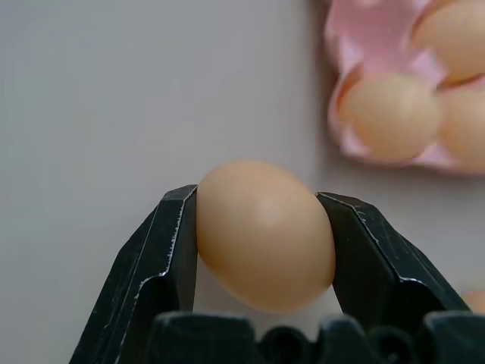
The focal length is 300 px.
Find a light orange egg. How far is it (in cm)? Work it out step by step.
Pixel: (468, 102)
Edges: (461, 89), (461, 166)
Size in pixels = 166 - 89 = 77 px
Physical size ≈ 3.8 cm
Depth = focal length * physical size / size in pixels = 300 * 3.8 / 77 = 14.8 cm
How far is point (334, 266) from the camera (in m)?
0.084
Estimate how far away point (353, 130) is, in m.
0.131
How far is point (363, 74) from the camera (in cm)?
14.1
